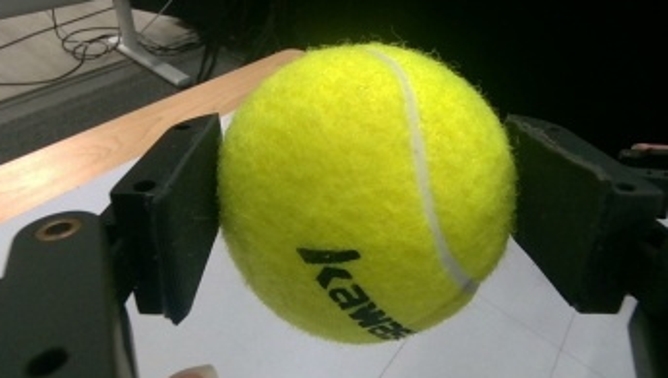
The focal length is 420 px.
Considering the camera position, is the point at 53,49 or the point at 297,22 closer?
the point at 297,22

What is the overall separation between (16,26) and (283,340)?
8.188 feet

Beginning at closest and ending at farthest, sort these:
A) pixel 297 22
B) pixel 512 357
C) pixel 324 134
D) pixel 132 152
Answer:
pixel 324 134 → pixel 512 357 → pixel 132 152 → pixel 297 22

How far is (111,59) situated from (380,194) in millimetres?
2205

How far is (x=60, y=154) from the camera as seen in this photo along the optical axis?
1.429 feet

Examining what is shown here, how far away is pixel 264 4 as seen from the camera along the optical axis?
165.4 cm

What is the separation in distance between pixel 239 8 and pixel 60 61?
85.1 centimetres

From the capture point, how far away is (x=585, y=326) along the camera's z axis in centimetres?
33.5

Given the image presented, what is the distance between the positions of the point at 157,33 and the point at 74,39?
38.2 cm

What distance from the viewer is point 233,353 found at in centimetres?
28.0

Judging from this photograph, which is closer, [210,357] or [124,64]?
[210,357]

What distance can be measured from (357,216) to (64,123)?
1.777 m

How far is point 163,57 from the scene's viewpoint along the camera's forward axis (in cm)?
196.7

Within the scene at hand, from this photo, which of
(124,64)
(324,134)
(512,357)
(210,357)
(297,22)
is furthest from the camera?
(124,64)

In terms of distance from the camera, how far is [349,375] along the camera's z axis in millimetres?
280

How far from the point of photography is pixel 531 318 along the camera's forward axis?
1.093 ft

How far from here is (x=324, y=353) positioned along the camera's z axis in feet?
0.949

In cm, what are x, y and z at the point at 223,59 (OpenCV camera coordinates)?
(-53.5, -63.0, 202.7)

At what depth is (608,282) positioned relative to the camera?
0.082 meters

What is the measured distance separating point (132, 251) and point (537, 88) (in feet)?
3.257

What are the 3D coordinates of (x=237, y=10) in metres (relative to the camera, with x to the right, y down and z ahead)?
(-0.408, -0.752, 1.756)

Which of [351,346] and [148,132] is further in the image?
[148,132]

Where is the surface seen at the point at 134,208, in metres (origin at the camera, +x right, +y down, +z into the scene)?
(-0.036, 0.003, 0.075)
